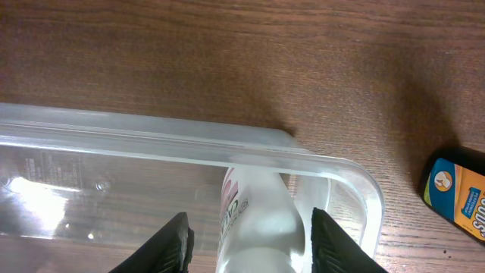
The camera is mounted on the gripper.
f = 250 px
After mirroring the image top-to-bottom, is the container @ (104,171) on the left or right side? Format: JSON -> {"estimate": "left"}
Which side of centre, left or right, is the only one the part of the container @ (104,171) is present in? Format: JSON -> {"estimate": "left"}
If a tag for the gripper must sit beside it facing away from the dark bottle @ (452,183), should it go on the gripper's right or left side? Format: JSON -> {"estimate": "left"}
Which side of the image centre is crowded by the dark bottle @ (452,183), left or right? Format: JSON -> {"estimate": "right"}
